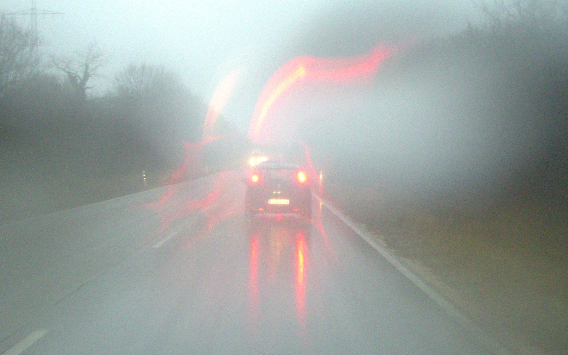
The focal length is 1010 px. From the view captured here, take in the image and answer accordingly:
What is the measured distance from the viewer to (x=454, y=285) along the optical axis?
42.2ft

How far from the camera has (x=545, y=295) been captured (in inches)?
436

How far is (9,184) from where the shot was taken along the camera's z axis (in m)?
36.8

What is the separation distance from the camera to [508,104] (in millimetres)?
27165

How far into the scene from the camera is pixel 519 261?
50.6 ft

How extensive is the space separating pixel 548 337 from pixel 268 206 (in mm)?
15624

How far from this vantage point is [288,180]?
79.9 feet

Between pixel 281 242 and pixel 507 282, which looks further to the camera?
pixel 281 242

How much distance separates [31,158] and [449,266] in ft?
100

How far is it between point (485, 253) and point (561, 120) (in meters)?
7.88

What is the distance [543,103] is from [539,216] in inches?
111

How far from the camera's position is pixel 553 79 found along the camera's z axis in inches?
962

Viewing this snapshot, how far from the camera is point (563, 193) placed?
943 inches

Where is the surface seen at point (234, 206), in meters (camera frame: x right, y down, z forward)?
(-1.13, 0.77, 24.16)

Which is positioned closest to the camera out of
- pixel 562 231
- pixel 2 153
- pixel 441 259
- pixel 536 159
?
pixel 441 259

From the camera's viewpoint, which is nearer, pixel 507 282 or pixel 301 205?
pixel 507 282

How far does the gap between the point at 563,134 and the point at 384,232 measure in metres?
5.67

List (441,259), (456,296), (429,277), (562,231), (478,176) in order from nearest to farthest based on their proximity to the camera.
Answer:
(456,296)
(429,277)
(441,259)
(562,231)
(478,176)

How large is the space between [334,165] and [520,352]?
147ft

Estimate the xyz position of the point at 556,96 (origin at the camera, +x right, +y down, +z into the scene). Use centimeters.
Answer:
(668, -187, 2464)

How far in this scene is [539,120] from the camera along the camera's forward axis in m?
24.5

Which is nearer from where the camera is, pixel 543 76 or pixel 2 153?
pixel 543 76

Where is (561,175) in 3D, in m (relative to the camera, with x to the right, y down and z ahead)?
(6.54, 0.04, 23.73)
